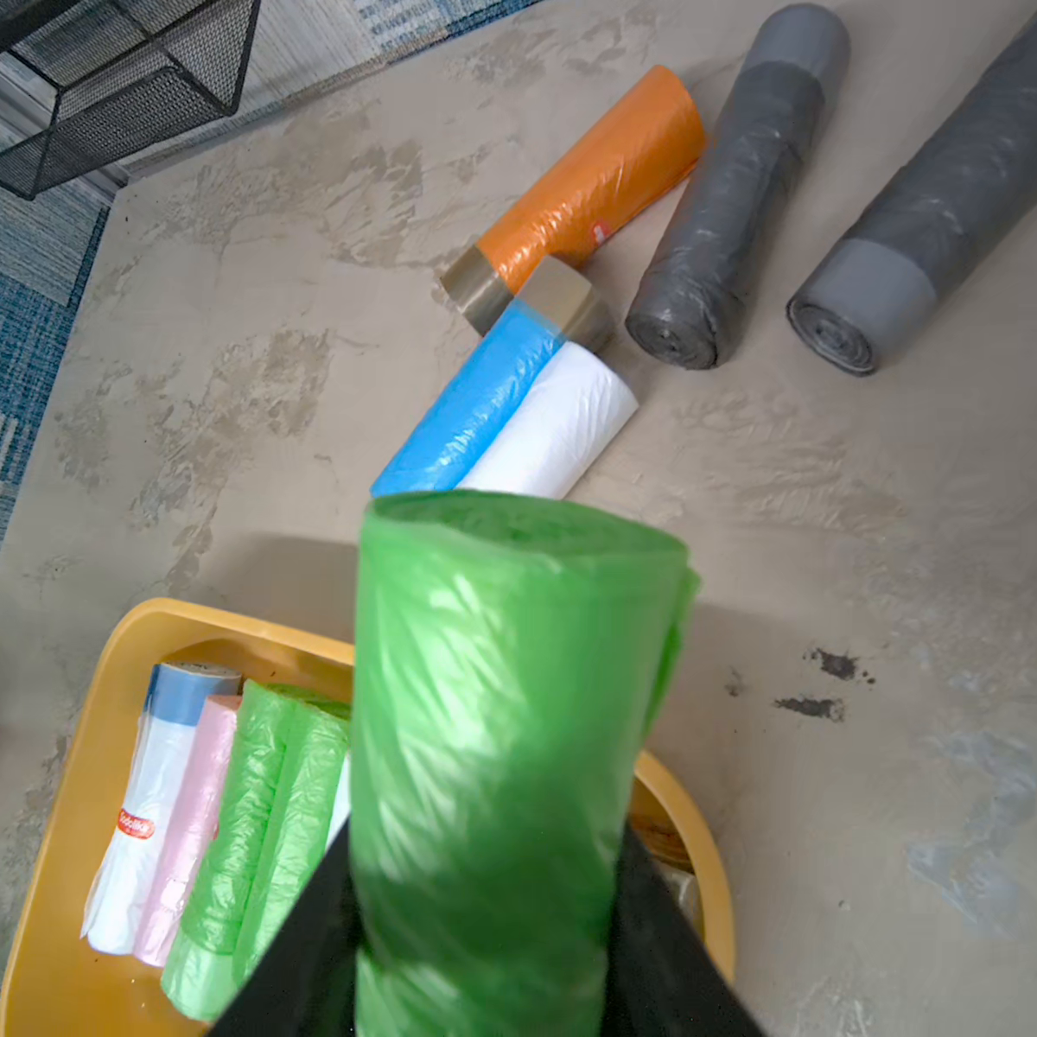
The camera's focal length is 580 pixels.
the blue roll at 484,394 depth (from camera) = 11.7 inches.
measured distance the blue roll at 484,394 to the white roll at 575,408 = 2.0 inches.
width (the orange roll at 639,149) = 1.8 inches.
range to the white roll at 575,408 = 10.7 inches.
